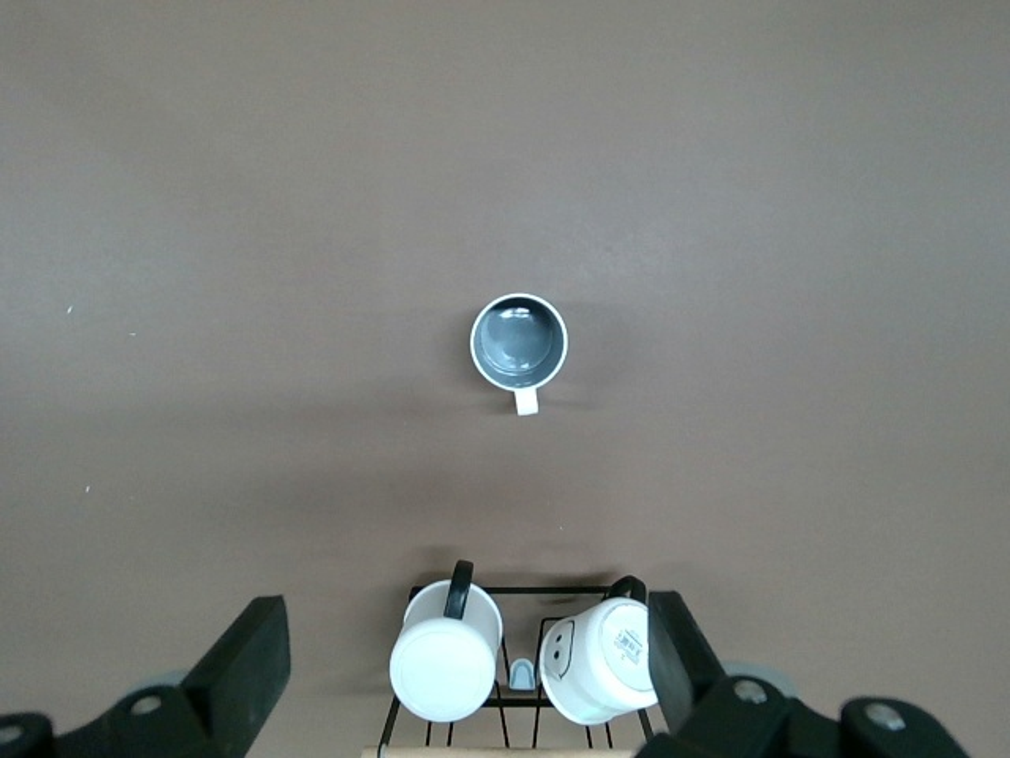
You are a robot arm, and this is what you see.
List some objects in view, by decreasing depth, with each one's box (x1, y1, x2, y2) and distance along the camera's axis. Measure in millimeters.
- white mug: [470, 294, 568, 415], 602 mm
- white mug: [390, 561, 502, 722], 490 mm
- white mug: [540, 576, 658, 726], 482 mm

